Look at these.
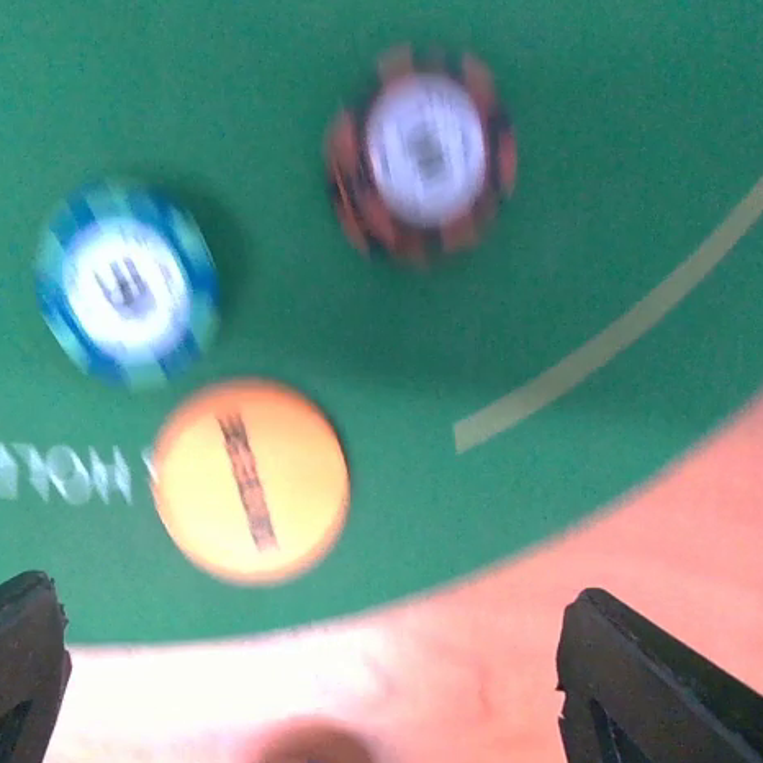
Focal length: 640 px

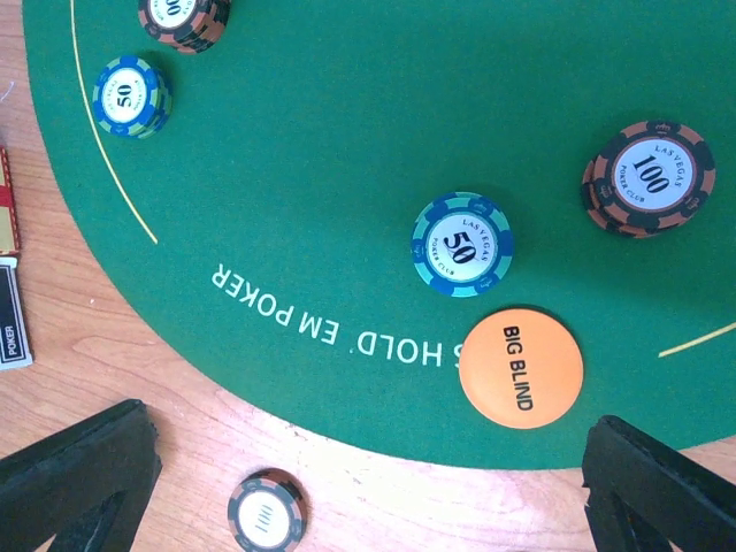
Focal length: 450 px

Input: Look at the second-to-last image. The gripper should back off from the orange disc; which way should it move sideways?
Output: right
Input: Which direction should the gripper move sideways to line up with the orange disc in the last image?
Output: right
